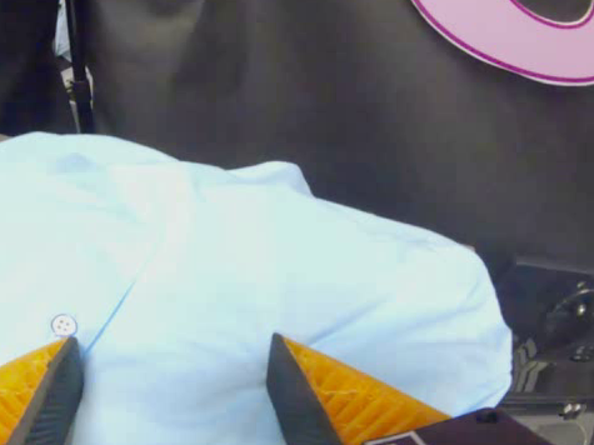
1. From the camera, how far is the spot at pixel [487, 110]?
40.2 cm from the camera.
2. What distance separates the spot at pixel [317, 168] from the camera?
51.4 cm or so.
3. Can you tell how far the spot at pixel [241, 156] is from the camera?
The camera is 52.5 cm from the spot at pixel [241, 156].
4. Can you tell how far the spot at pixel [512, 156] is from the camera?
Roughly 42.6 cm from the viewpoint.
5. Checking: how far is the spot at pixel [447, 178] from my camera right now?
47.1 cm, roughly.
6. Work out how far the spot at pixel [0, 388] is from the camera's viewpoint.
9.2 cm from the camera.
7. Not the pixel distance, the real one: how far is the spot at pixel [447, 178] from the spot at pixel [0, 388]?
48.0 cm
